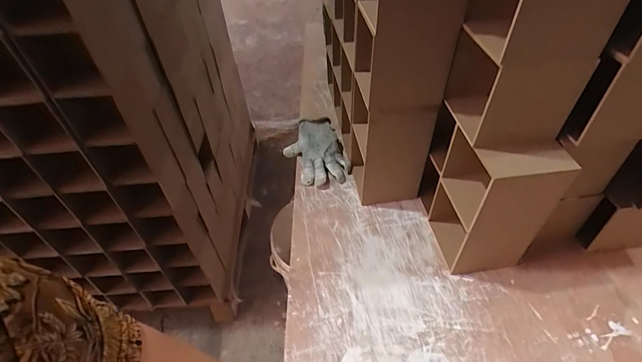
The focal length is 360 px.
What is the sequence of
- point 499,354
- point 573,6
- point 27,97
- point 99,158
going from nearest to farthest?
1. point 573,6
2. point 499,354
3. point 27,97
4. point 99,158

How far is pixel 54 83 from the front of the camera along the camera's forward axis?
0.633m

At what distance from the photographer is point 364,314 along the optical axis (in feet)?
1.752

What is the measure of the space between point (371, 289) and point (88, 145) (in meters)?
0.613

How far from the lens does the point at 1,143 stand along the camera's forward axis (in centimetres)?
70.9

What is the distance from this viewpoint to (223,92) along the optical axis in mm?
1386

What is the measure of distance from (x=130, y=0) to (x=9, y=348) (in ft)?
2.754

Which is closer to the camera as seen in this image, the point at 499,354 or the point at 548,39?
the point at 548,39

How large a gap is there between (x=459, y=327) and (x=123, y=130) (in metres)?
0.682

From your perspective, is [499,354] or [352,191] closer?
[499,354]

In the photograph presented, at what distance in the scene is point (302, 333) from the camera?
20.43 inches

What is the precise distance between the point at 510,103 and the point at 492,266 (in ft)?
0.912

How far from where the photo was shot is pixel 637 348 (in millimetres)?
486

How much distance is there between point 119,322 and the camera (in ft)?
0.779

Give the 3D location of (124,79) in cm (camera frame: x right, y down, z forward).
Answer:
(-47.9, -24.6, 87.4)

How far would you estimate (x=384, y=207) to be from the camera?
2.236 ft

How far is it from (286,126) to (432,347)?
70.66 inches

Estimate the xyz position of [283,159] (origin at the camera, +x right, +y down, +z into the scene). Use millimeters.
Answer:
(-201, -115, 1904)

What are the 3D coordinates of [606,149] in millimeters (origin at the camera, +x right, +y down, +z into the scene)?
(364, -40, 456)

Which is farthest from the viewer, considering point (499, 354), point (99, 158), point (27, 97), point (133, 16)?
point (133, 16)

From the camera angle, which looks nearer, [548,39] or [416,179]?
[548,39]

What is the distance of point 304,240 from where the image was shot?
0.629 m

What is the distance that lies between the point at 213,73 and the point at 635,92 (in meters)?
1.261
